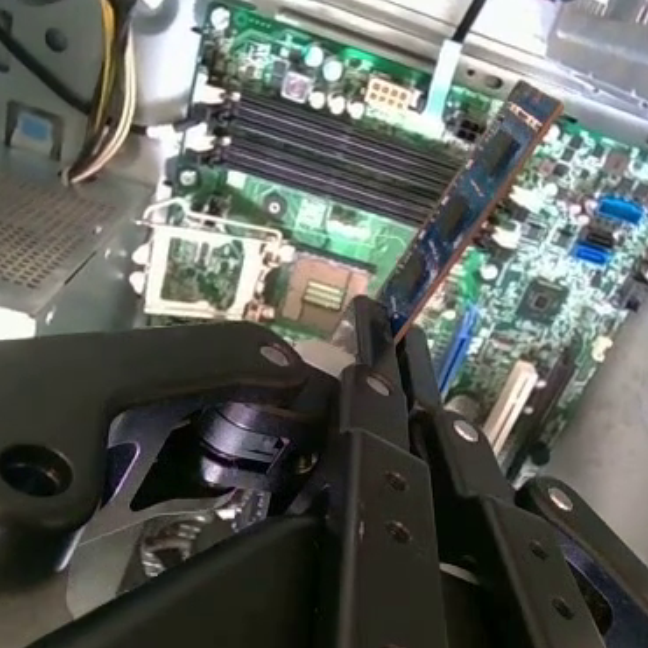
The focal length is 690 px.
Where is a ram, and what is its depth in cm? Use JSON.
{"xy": [475, 202], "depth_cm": 15.0}
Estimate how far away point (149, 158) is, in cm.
33.8
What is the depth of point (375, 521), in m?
0.08
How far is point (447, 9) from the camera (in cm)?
31.0
